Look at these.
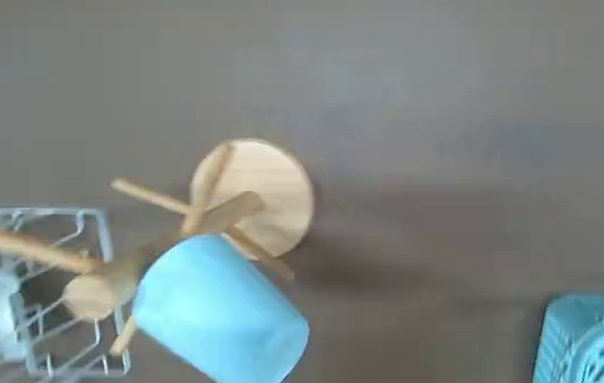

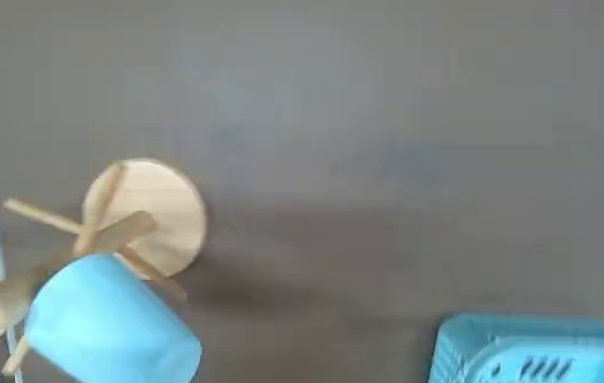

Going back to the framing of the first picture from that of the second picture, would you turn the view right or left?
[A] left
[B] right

A

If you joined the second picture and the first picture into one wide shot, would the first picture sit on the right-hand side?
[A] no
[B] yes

A

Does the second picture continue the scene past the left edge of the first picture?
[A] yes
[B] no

B

